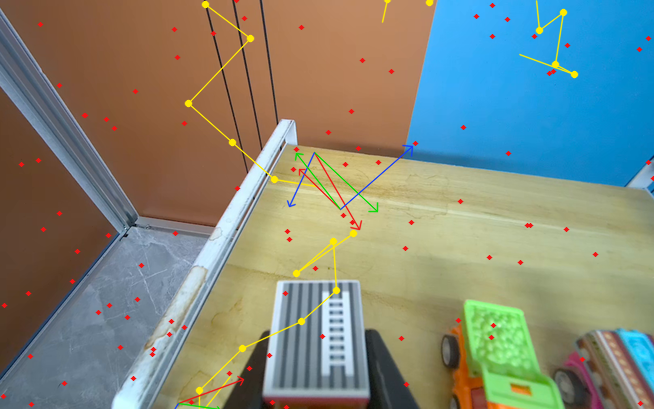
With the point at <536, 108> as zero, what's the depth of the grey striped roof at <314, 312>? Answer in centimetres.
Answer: -27.4 centimeters
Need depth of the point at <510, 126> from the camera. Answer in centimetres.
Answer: 37.4 centimeters
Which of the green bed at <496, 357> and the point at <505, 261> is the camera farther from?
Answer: the point at <505, 261>
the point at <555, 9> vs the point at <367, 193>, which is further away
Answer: the point at <555, 9>
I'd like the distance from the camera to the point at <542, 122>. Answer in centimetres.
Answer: 36.5 centimeters
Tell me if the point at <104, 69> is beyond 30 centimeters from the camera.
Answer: yes
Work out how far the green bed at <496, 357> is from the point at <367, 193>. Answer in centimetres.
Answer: 12.5 centimeters
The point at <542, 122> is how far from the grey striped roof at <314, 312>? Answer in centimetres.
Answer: 42.8 centimeters
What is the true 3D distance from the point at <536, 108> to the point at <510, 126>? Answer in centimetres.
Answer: 3.3 centimeters
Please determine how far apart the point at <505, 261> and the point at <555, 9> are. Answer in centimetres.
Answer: 28.0 centimeters
